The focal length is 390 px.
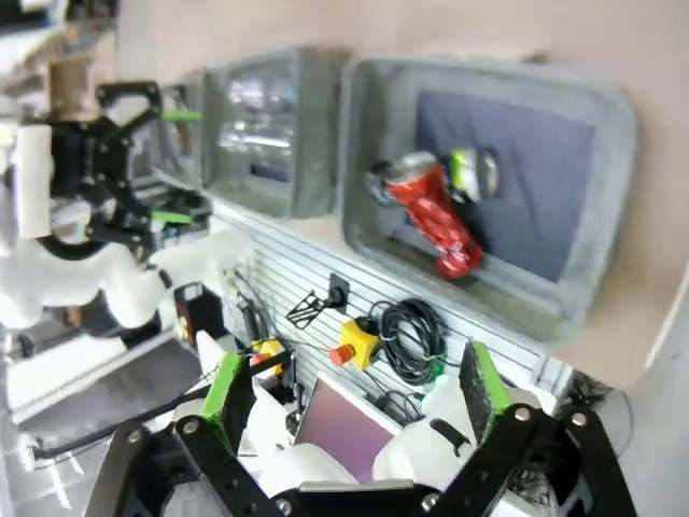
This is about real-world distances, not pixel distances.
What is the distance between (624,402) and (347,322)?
104.4 centimetres

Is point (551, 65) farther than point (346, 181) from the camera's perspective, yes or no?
No

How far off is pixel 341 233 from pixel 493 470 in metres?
0.386

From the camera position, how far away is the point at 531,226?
14.25 inches

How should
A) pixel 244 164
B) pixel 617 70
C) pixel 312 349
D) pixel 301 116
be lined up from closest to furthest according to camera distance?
pixel 617 70
pixel 301 116
pixel 244 164
pixel 312 349

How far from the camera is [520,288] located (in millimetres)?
385

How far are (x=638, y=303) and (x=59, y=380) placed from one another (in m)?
3.589

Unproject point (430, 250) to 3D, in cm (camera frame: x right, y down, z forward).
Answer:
(10.2, -1.8, 46.1)

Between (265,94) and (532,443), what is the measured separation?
1.825ft

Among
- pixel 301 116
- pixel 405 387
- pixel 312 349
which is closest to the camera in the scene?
pixel 301 116

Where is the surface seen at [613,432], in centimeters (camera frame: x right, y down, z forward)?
(95.9, 59.5, 107.7)

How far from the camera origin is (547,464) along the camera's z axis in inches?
3.52

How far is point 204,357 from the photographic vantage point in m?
1.288

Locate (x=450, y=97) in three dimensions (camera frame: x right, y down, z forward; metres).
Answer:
(0.113, -0.179, 0.382)

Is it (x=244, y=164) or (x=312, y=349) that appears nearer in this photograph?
(x=244, y=164)

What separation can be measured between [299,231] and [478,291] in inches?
13.54

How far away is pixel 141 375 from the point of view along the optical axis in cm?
358.8

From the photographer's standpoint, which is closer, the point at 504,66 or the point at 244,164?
the point at 504,66

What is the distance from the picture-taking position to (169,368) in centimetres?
376.6

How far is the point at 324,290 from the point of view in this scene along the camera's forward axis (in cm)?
87.5

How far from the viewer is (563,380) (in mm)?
514

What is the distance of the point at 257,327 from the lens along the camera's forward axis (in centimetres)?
111.8

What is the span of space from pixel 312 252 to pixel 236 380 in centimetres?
75.0
